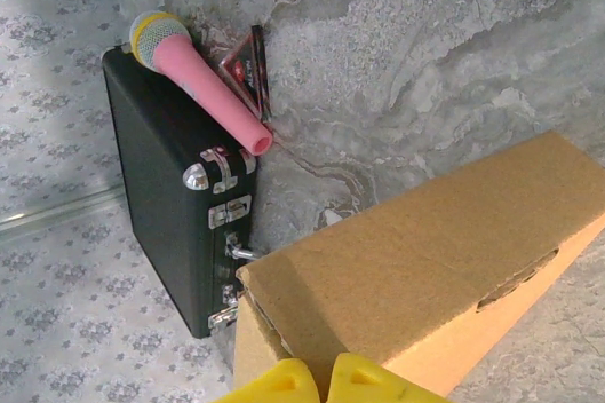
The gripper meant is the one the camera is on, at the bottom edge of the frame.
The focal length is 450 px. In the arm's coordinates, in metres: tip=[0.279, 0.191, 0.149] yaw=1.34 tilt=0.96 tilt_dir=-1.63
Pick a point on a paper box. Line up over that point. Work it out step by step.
Paper box: pixel (432, 249)
Spot straight below the gripper: (426, 319)
Gap right in the image ≈ -0.014 m
Gap up in the image ≈ 0.005 m
Image right, in the arm's axes = (cos(yaw), sin(yaw)) = (cos(1.34), sin(1.34)) = (0.229, 0.973)
Image up, in the arm's axes = (-sin(yaw), cos(yaw)) = (-0.973, 0.229)
Move = gap right × image right + gap up × image up = -0.014 × (0.229, 0.973) + 0.005 × (-0.973, 0.229) = (-0.008, -0.012) m
Goal = tip + move = (0.279, 0.191) + (-0.008, -0.012) = (0.271, 0.179) m
Length of the move = √((-0.008)² + (-0.012)²) = 0.014 m
Already lined up (within 0.02 m)? 0.014 < 0.02, so yes
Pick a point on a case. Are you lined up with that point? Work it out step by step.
Case: pixel (170, 192)
Spot straight below the gripper: (426, 319)
Gap right in the image ≈ -0.309 m
Gap up in the image ≈ -0.118 m (measured in the arm's xy plane; from this camera angle, the point appears above the landing spot)
Image right, in the arm's axes = (cos(yaw), sin(yaw)) = (cos(1.34), sin(1.34)) = (0.229, 0.973)
Image up, in the arm's axes = (-sin(yaw), cos(yaw)) = (-0.973, 0.229)
Move = gap right × image right + gap up × image up = -0.309 × (0.229, 0.973) + (-0.118) × (-0.973, 0.229) = (0.044, -0.328) m
Goal = tip + move = (0.279, 0.191) + (0.044, -0.328) = (0.323, -0.137) m
Length of the move = √(0.044² + (-0.328)²) = 0.331 m
Lined up (within 0.02 m)? 0.331 ≥ 0.02, so no
